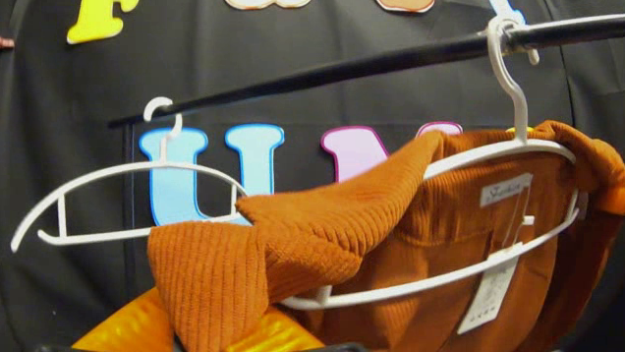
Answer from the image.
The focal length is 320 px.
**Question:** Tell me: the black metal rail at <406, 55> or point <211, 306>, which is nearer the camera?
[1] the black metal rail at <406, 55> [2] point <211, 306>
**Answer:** 2

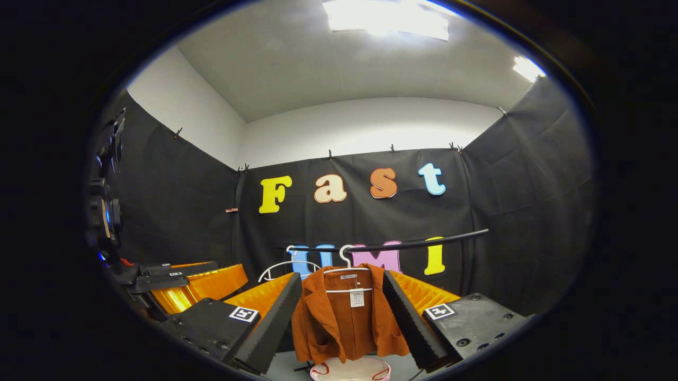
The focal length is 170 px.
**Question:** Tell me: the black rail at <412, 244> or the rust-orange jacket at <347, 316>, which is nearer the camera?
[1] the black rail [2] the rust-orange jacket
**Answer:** 1

